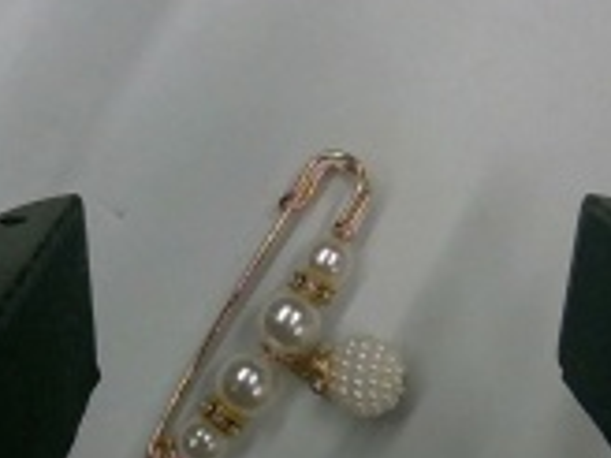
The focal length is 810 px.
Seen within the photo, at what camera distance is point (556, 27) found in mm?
134

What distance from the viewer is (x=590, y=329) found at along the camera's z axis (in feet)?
0.321

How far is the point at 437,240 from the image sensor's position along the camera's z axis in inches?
5.08

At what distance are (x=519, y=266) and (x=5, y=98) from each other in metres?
0.088

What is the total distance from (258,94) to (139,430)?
0.057m

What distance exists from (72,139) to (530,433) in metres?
0.087

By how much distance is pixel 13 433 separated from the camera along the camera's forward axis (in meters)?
0.076

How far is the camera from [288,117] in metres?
0.133

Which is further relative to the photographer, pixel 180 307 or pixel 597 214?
pixel 180 307

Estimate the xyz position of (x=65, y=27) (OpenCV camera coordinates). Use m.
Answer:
(-0.040, -0.034, 0.136)

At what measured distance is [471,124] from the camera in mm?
132

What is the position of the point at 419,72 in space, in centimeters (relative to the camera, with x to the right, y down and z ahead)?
(1.8, -2.5, 13.4)

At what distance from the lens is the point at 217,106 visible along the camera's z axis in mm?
133

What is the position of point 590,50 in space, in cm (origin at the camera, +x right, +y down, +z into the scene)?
(4.6, -2.9, 13.4)

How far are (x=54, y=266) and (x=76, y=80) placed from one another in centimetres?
5.4

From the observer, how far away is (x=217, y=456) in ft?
0.406

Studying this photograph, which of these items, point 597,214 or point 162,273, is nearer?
point 597,214

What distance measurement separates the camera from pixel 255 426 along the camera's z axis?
12.4 cm

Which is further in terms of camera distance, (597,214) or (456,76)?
(456,76)

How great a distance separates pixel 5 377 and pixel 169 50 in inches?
2.93
